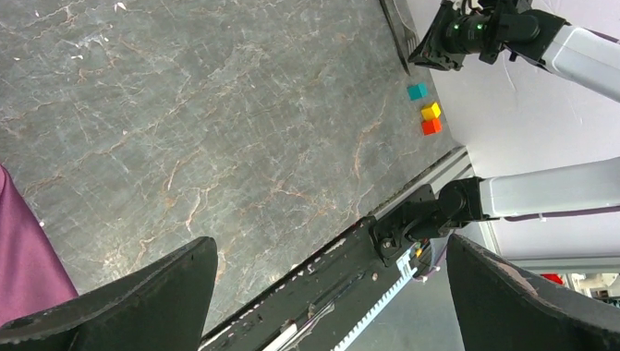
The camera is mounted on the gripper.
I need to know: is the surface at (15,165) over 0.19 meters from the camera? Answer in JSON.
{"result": true}
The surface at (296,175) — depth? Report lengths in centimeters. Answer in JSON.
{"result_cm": 52.1}
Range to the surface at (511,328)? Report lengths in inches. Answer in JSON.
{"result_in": 3.4}
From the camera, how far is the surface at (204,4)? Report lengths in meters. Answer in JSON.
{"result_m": 0.471}
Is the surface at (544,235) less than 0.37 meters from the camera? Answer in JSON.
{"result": false}
